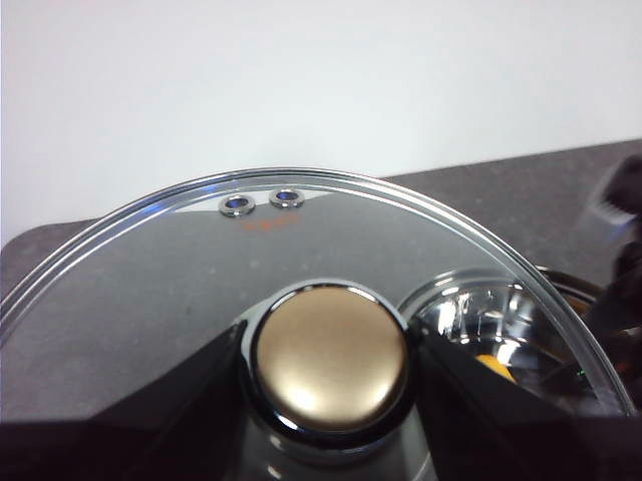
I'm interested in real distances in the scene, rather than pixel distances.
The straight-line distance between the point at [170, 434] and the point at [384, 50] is 0.767 metres.
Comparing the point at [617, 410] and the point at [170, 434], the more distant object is the point at [617, 410].
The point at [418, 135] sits 0.858 metres from the camera.
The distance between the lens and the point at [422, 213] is 0.208 metres.
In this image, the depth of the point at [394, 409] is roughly 0.098 metres.
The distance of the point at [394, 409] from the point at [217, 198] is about 0.139 metres.
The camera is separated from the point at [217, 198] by 0.208 metres.
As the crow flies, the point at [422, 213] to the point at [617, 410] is 0.104 metres.
